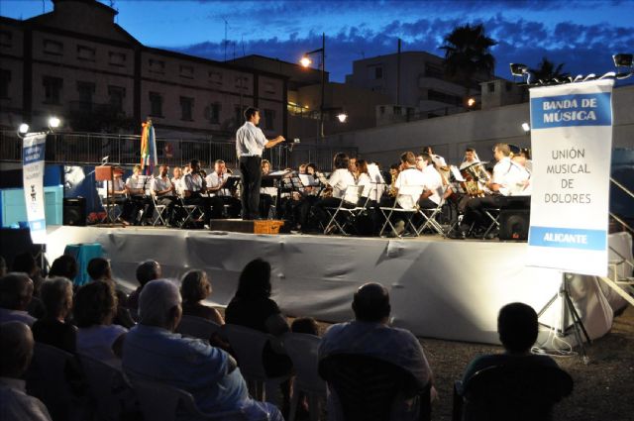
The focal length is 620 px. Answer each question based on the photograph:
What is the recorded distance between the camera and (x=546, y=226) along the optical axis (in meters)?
5.90

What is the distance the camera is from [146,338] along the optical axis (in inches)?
124

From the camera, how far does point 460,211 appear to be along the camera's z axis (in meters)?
10.1

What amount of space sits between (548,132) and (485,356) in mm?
3539

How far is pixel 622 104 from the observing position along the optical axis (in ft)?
56.6

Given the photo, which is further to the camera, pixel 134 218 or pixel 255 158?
pixel 134 218

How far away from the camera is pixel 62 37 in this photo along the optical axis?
33.0m

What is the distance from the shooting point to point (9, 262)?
41.7ft

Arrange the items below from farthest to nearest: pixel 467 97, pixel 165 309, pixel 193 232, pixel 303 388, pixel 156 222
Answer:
pixel 467 97, pixel 156 222, pixel 193 232, pixel 303 388, pixel 165 309

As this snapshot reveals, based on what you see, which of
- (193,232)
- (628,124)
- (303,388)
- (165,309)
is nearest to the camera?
(165,309)

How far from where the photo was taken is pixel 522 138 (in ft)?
66.2

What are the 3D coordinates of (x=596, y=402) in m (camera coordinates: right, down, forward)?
(2.29, 1.57, 5.05)

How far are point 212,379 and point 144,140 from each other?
451 inches

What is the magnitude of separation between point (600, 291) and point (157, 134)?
3172 cm

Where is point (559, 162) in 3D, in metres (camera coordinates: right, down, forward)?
(2.27, -0.45, 5.79)

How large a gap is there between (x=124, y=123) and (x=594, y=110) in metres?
30.7

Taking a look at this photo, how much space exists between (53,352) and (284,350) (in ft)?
4.55

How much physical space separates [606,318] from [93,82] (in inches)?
1266

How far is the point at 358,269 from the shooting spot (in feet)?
26.3

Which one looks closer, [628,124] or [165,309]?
[165,309]

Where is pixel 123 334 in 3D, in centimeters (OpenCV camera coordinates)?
(-113, 72, 361)

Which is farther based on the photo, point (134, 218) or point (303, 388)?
point (134, 218)

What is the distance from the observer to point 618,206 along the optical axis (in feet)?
42.6
